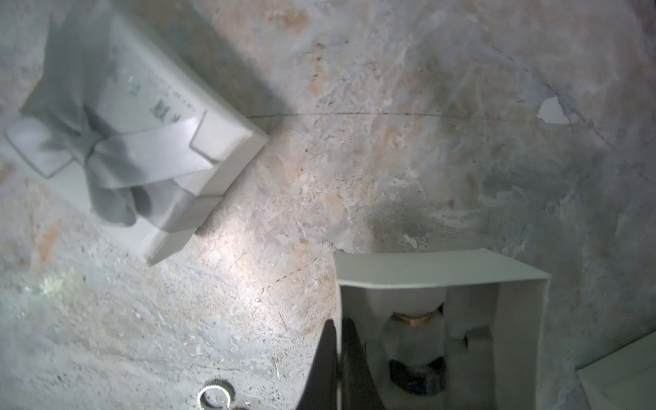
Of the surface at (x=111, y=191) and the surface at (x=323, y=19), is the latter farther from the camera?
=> yes
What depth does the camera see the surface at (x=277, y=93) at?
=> 13.1 cm
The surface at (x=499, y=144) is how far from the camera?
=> 14.2 cm
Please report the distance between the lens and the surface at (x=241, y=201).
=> 13.6 cm
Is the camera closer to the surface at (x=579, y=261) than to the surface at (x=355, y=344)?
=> no
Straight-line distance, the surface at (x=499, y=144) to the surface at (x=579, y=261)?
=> 9.5 cm
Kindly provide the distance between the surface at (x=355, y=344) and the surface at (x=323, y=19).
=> 14.9 cm
